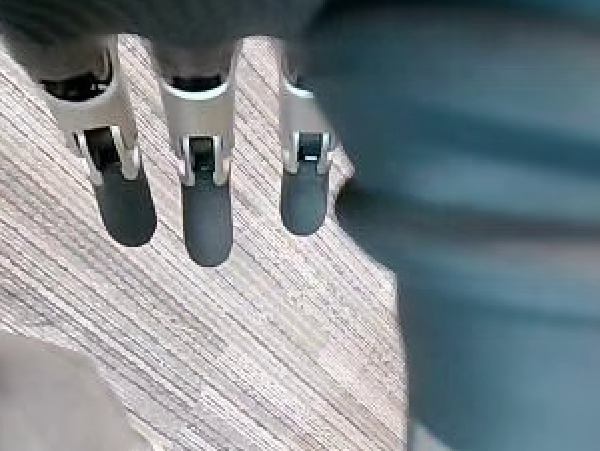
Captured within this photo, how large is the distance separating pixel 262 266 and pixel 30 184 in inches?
8.66

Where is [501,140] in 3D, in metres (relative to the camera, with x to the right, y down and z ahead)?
(0.015, -0.006, 0.049)

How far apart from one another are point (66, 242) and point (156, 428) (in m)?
0.17

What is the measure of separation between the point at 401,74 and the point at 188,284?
49.1cm

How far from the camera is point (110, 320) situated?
473 mm

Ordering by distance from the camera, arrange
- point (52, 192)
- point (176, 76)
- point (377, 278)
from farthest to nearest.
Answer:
point (377, 278)
point (52, 192)
point (176, 76)

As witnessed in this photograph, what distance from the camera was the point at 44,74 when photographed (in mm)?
102

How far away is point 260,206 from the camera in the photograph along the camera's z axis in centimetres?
58.9

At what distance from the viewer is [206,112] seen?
130 millimetres

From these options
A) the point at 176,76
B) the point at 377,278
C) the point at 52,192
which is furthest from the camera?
the point at 377,278

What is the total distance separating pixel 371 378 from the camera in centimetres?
64.5

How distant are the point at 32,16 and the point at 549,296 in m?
0.07

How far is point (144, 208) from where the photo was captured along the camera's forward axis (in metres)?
0.16

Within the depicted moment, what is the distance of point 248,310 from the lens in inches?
22.08

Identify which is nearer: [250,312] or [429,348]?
[429,348]

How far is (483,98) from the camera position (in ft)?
0.16

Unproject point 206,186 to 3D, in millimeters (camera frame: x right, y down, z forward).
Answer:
(-24, -10, 158)

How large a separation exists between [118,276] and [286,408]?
0.21 metres

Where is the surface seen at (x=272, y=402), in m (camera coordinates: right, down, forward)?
(-0.025, 0.167, 0.560)

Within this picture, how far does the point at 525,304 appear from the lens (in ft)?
0.17

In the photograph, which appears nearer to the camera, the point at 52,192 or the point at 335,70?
the point at 335,70

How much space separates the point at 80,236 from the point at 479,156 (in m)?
0.46

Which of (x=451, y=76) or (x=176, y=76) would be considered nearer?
(x=451, y=76)
